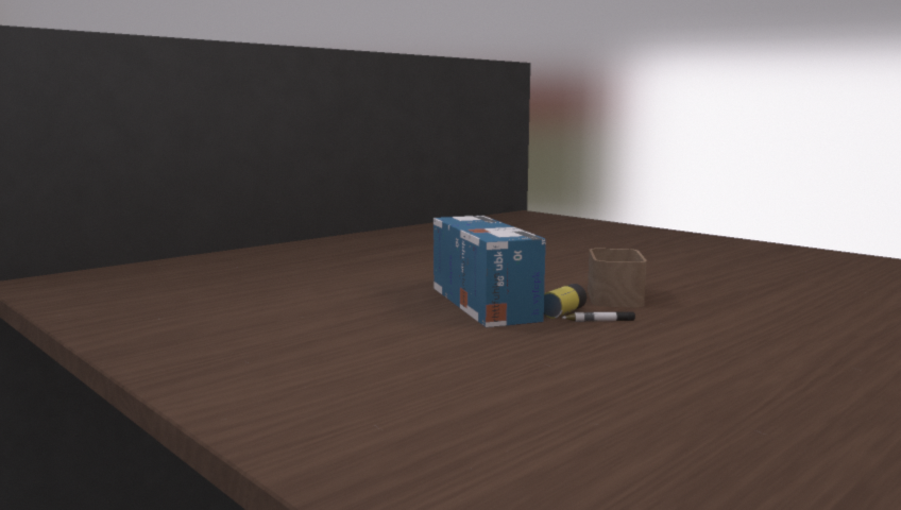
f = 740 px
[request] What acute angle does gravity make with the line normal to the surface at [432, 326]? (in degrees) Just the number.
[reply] 0
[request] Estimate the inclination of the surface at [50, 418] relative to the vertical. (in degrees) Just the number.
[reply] 0
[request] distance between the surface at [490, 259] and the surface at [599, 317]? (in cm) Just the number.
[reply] 15.6
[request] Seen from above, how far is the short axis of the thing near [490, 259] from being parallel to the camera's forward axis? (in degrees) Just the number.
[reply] 71
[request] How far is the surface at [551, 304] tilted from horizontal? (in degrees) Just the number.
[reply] 90
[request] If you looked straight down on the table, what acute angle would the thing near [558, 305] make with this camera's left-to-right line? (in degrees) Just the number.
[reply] 51
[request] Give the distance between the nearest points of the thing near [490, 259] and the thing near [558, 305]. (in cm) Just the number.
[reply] 0.8
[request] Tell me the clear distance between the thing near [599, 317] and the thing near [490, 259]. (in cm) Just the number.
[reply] 2.3
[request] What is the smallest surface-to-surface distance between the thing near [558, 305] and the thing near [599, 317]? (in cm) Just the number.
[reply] 0.7
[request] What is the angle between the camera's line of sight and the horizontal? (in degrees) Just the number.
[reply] 11
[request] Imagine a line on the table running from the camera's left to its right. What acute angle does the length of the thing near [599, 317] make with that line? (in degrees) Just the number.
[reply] 4
